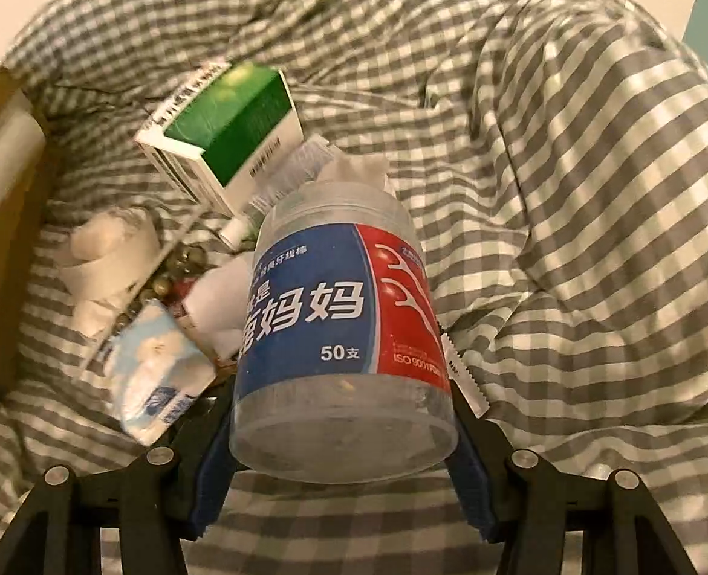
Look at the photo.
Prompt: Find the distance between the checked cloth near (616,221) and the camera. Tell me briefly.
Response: 14.5 centimetres from the camera.

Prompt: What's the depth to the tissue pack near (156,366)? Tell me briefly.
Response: I'd say 14.8 centimetres.

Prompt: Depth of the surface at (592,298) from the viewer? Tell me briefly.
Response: The camera is 17.0 centimetres from the surface at (592,298).

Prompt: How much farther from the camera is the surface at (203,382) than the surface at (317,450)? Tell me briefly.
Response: Looks like 6.5 centimetres.

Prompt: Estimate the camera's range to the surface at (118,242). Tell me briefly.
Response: About 22.0 centimetres.

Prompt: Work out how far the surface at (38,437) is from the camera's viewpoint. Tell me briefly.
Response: 17.7 centimetres, roughly.

